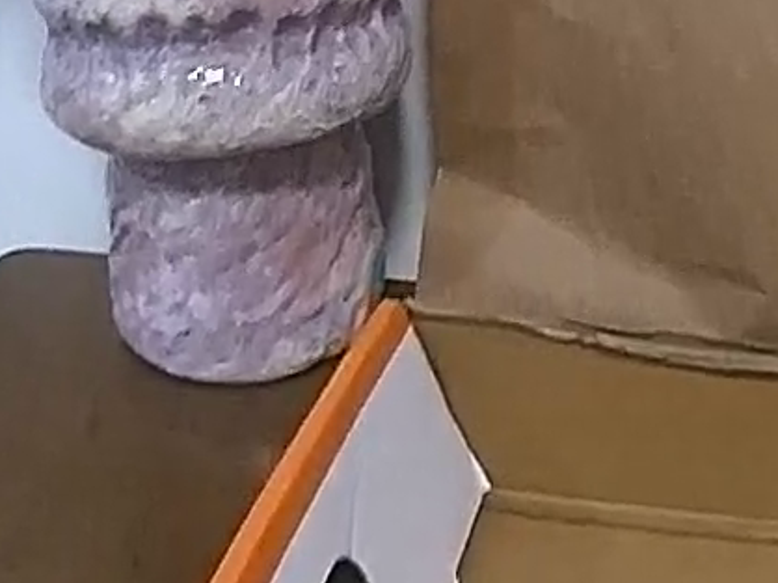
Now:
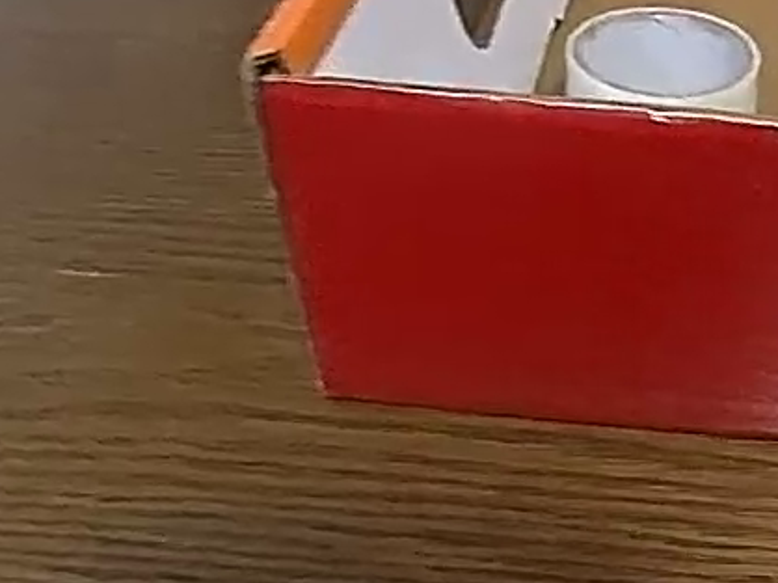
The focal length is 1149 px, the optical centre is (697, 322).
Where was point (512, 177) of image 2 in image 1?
out of view
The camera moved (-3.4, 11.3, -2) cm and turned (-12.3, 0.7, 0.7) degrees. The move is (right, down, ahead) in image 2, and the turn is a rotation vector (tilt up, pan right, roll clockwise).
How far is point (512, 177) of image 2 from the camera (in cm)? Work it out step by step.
In image 1: out of view, so can't triangulate
Estimated depth: about 16.6 cm
